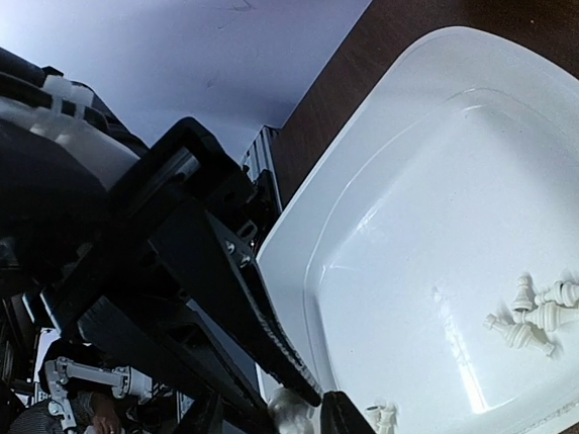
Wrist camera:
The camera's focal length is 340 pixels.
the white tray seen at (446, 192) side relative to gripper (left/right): Right
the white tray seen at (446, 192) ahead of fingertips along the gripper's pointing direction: 0.200 meters
